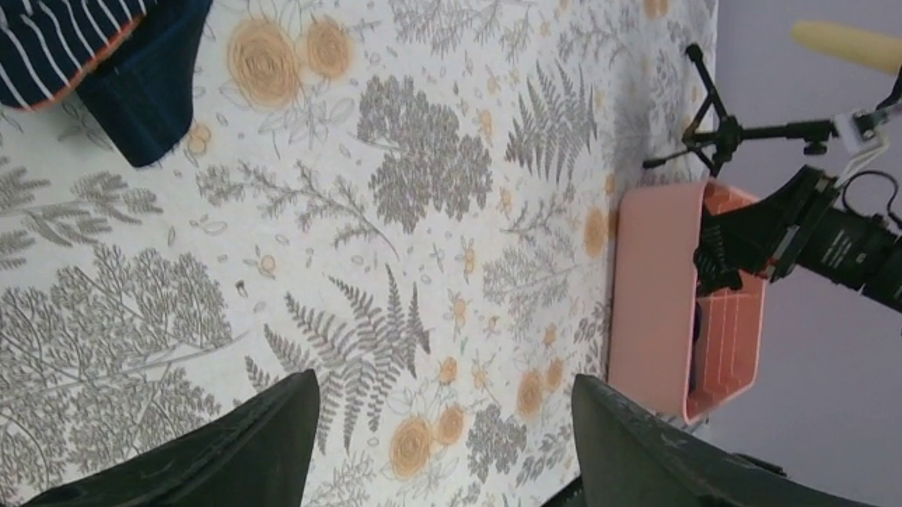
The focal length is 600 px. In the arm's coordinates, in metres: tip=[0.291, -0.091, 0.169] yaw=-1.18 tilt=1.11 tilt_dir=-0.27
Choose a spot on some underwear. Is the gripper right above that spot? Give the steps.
Underwear: pixel (60, 31)
Where the gripper would land: (144, 335)
Gap right in the image ≈ -0.045 m
Gap up in the image ≈ 0.096 m
Image right, in the arm's axes = (cos(yaw), sin(yaw)) = (cos(-1.18), sin(-1.18)) = (0.381, -0.925)
Image up, in the arm's axes = (-sin(yaw), cos(yaw)) = (0.925, 0.381)
Move = gap right × image right + gap up × image up = -0.045 × (0.381, -0.925) + 0.096 × (0.925, 0.381) = (0.072, 0.078) m
Target = tip + move = (0.291, -0.091) + (0.072, 0.078) = (0.363, -0.013) m
Distance to move = √(0.072² + 0.078²) = 0.106 m
Lined up (within 0.02 m)? 0.106 ≥ 0.02, so no
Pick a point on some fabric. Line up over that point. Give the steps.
Fabric: pixel (366, 234)
Where the gripper would land: (144, 335)
Gap right in the image ≈ 0.125 m
Gap up in the image ≈ 0.045 m
Image right, in the arm's axes = (cos(yaw), sin(yaw)) = (cos(-1.18), sin(-1.18)) = (0.381, -0.925)
Image up, in the arm's axes = (-sin(yaw), cos(yaw)) = (0.925, 0.381)
Move = gap right × image right + gap up × image up = 0.125 × (0.381, -0.925) + 0.045 × (0.925, 0.381) = (0.089, -0.098) m
Target = tip + move = (0.291, -0.091) + (0.089, -0.098) = (0.380, -0.189) m
Distance to move = √(0.089² + (-0.098)²) = 0.132 m
Already lined up (within 0.02 m)? 0.132 ≥ 0.02, so no
